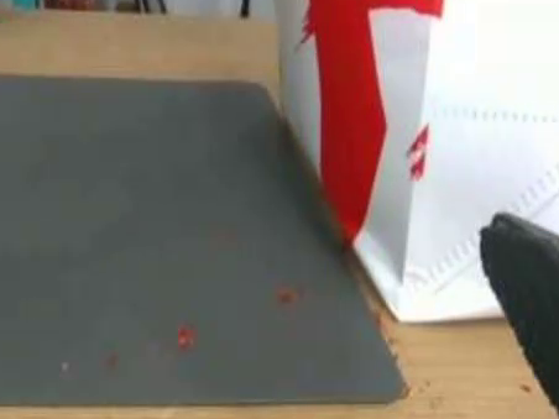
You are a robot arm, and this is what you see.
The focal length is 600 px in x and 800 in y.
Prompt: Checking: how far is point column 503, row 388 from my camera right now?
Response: 0.303 metres

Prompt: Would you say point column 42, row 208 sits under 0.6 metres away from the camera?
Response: yes

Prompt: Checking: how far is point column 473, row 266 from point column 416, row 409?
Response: 0.069 metres

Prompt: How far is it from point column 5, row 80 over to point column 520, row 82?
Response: 0.470 metres

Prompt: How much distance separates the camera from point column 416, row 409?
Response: 0.281 metres

